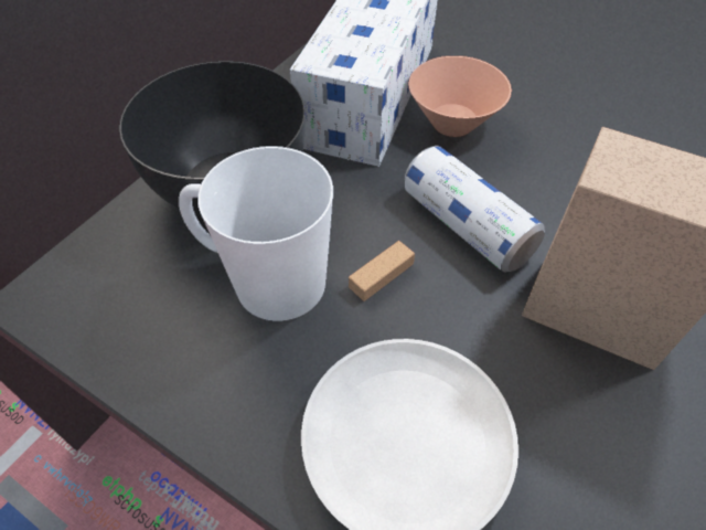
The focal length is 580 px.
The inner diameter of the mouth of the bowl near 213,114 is 161 mm.
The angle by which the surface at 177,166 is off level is 47°.
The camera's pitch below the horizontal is 53°.
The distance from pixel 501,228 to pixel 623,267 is 114 mm.
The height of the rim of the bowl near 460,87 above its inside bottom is 43 mm.
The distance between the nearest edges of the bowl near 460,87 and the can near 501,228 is 40 mm.
